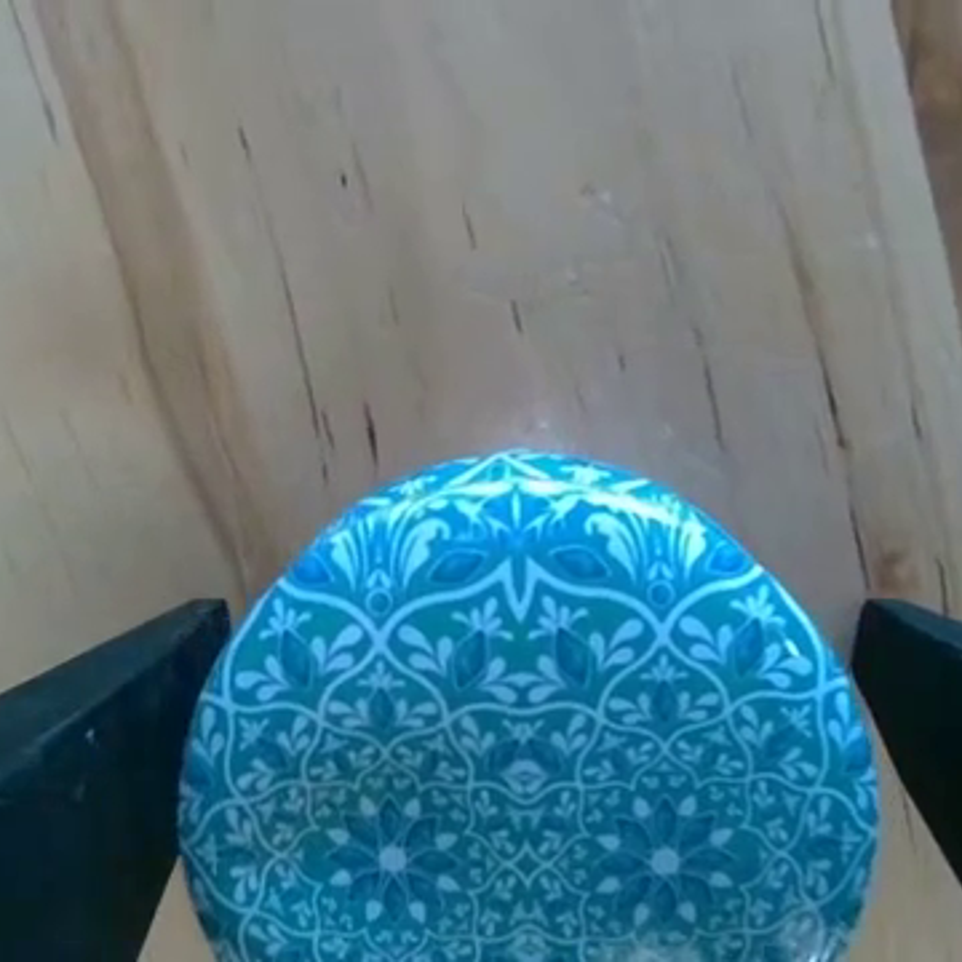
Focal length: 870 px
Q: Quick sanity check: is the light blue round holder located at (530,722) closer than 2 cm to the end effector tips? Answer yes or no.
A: no
